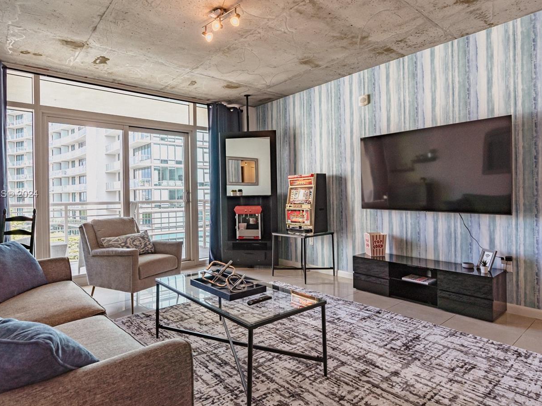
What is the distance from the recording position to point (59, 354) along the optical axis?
1006 mm

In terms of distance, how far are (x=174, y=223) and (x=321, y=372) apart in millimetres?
3581

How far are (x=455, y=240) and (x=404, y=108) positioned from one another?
151 centimetres

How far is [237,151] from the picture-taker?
5.18 m

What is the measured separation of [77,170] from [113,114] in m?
0.88

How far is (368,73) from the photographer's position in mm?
4232

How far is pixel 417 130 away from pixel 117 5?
2.97 metres

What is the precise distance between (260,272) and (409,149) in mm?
2479

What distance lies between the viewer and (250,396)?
5.69 ft

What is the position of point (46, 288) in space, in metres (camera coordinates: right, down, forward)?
(-1.56, 0.60, 2.36)

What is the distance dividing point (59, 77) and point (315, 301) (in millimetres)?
3991

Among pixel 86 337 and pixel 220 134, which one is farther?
pixel 220 134

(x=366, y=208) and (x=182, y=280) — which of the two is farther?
(x=366, y=208)

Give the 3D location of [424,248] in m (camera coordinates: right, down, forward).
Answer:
(1.62, 0.48, 3.77)

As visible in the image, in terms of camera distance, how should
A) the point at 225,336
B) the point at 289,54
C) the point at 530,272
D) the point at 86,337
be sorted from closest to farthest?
the point at 86,337
the point at 225,336
the point at 530,272
the point at 289,54

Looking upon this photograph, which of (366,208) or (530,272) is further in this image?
(366,208)

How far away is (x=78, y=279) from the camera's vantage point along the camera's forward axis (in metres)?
4.21

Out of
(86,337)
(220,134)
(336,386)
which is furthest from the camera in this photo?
(220,134)

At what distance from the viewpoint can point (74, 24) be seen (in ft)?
9.40

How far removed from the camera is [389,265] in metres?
3.65

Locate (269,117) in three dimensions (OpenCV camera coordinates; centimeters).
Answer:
(-3, -139, 562)

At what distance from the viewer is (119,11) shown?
270 cm

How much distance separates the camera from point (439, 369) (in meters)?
2.20
